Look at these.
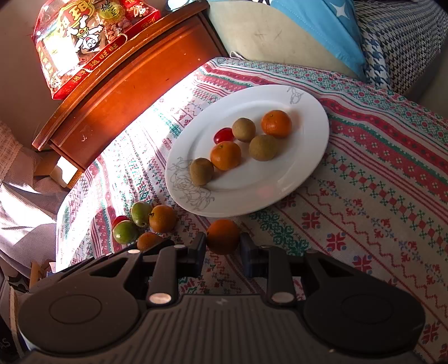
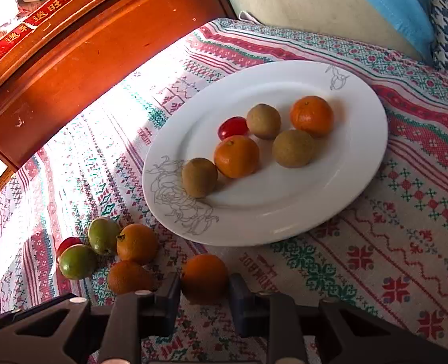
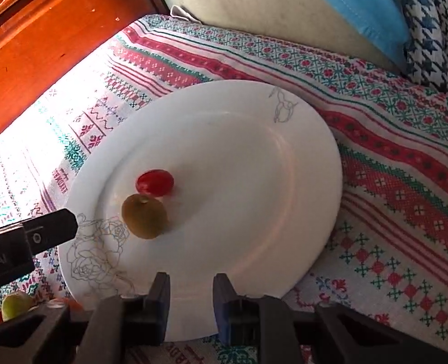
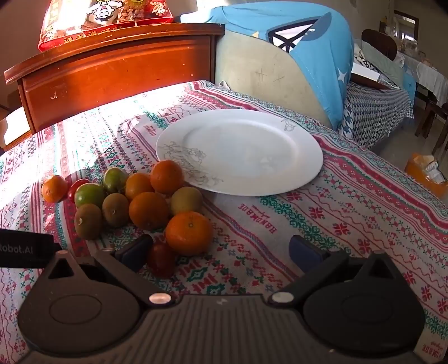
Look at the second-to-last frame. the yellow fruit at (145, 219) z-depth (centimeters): 20.2
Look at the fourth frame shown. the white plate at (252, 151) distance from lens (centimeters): 24.6
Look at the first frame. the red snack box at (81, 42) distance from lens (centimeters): 36.7
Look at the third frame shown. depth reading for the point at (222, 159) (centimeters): 23.3
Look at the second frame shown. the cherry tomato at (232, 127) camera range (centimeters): 23.6
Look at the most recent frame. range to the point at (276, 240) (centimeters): 15.4
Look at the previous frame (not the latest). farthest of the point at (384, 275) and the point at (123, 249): point at (123, 249)
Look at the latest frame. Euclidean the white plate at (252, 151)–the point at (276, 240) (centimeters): 12.5
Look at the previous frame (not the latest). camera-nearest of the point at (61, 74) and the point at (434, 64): point at (434, 64)
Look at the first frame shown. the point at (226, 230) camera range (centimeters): 13.7
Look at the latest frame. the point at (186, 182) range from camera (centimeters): 18.3
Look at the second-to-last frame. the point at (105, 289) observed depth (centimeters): 19.0
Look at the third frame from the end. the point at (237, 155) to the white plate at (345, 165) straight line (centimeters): 7.3
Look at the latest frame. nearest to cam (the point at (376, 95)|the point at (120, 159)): point at (120, 159)
